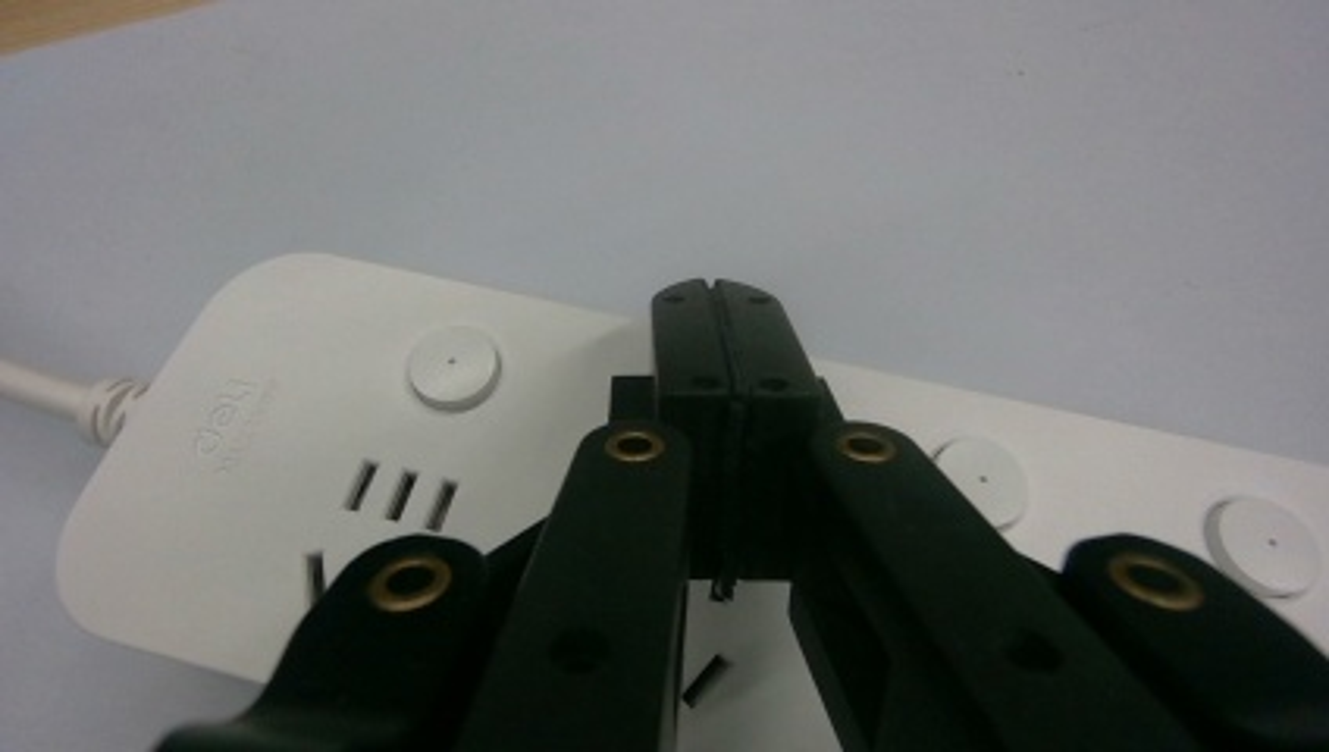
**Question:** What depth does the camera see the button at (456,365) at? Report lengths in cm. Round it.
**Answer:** 11 centimeters

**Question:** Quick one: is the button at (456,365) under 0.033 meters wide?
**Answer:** yep

